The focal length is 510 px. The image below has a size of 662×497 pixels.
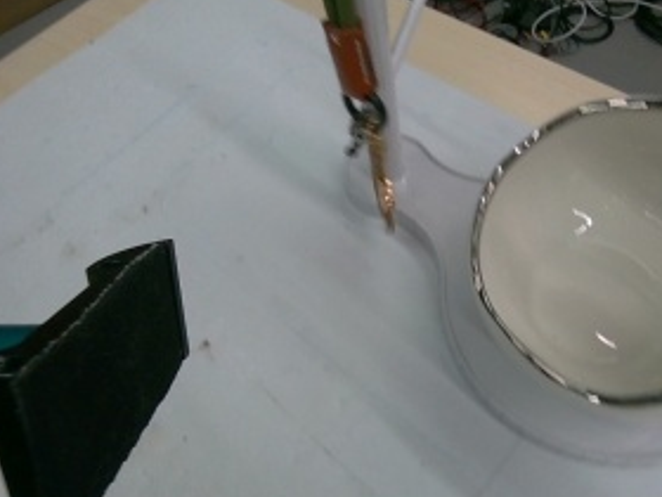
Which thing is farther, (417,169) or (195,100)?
(195,100)

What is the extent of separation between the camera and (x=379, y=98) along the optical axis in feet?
0.82

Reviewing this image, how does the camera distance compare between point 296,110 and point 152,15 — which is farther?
point 152,15

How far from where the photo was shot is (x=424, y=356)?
0.914 ft

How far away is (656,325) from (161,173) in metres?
0.33

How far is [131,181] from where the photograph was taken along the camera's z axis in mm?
378

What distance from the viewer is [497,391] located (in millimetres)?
249

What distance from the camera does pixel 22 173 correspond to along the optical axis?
400 millimetres

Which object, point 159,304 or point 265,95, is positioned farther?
point 265,95

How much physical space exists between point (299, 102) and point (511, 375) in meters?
0.25

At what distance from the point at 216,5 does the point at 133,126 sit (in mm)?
144

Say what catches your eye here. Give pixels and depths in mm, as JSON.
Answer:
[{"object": "shiny silver egg-shaped bowl", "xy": [646, 249], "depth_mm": 247}]

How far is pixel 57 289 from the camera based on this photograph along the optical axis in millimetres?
344

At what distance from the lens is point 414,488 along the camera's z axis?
0.25m

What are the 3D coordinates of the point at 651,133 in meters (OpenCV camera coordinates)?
(0.136, -0.049, 0.206)

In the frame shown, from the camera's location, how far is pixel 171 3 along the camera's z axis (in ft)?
1.56

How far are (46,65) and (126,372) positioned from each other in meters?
0.51

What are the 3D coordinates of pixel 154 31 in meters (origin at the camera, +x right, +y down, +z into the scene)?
(-0.153, -0.190, 0.457)
